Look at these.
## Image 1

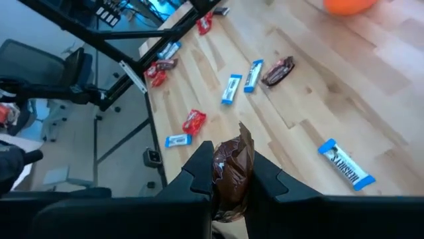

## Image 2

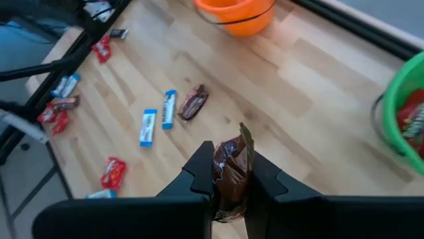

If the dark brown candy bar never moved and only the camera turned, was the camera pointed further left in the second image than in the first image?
no
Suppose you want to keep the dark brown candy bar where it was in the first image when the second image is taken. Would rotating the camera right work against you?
yes
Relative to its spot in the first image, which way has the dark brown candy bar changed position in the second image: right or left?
left
